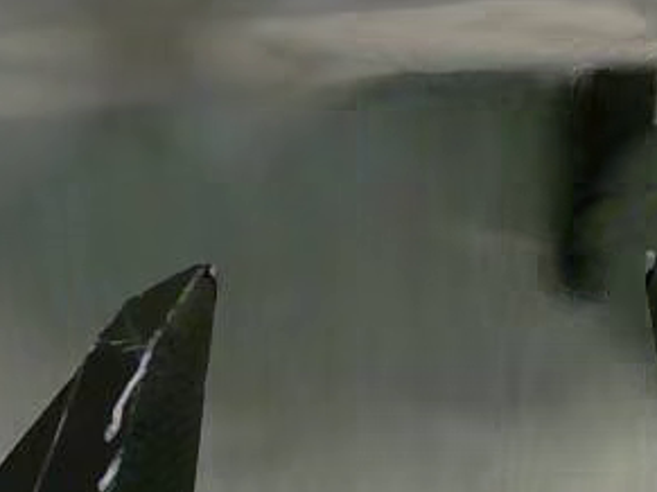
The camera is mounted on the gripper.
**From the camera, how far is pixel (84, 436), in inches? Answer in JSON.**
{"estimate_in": 3.2}

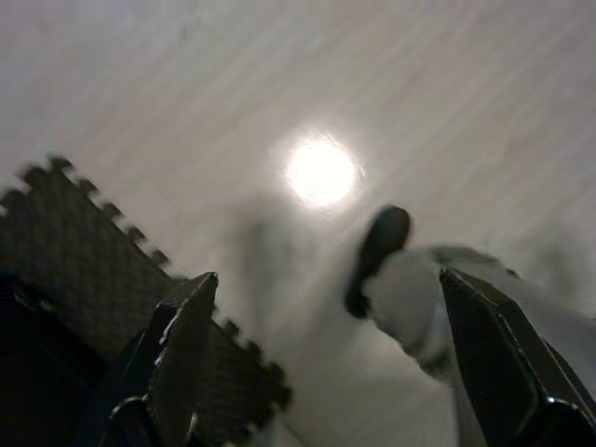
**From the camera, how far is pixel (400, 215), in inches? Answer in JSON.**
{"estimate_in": 23.1}

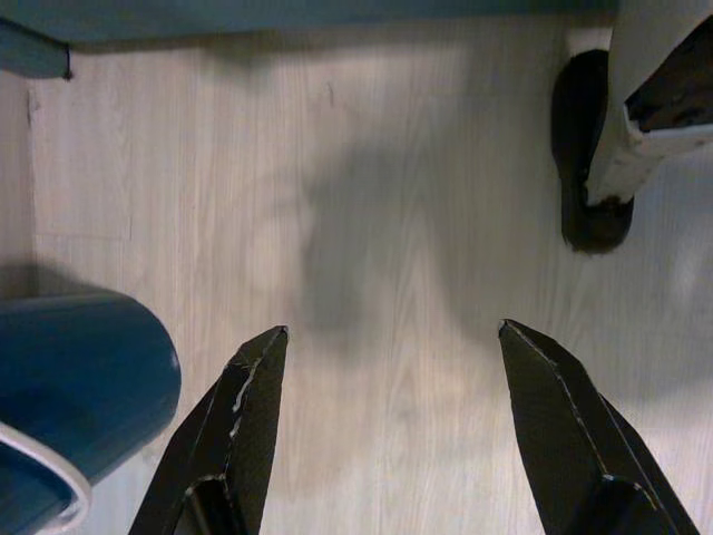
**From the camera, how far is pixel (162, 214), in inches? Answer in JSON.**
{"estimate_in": 23.9}

